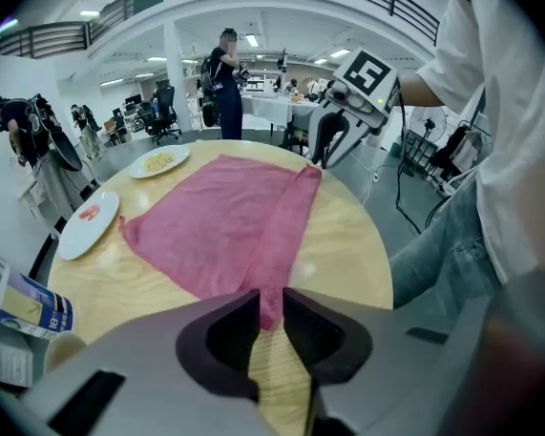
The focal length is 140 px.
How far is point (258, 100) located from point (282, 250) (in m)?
1.687

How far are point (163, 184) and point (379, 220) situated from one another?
1701 millimetres

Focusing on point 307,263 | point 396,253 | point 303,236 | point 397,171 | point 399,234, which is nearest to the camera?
point 307,263

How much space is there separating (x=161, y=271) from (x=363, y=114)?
351mm

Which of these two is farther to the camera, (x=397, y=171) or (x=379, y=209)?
(x=397, y=171)

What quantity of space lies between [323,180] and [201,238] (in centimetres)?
24.9

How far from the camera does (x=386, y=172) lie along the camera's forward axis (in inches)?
83.31

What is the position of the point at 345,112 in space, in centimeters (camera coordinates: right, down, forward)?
(12.3, -17.7, 19.3)

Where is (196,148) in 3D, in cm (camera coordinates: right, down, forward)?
(-20.6, -18.9, 33.9)

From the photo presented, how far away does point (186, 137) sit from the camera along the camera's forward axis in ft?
7.939

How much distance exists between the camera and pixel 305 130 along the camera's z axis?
1224 mm

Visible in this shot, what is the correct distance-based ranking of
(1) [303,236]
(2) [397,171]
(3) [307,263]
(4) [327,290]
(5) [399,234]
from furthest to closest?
(2) [397,171] > (5) [399,234] > (1) [303,236] > (3) [307,263] > (4) [327,290]

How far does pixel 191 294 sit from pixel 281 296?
9.1 cm

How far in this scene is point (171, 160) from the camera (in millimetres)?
277

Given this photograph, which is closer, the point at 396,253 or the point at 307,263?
the point at 307,263

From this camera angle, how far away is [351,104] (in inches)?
6.79

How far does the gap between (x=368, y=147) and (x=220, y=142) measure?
3.843 metres

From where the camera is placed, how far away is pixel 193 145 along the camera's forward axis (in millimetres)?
352

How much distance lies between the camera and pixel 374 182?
5.883ft

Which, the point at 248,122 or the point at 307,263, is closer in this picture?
the point at 307,263

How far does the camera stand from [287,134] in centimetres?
135.6

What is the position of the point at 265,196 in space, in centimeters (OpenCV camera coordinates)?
(-1.1, -3.6, 23.2)

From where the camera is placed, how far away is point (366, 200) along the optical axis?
1484 mm
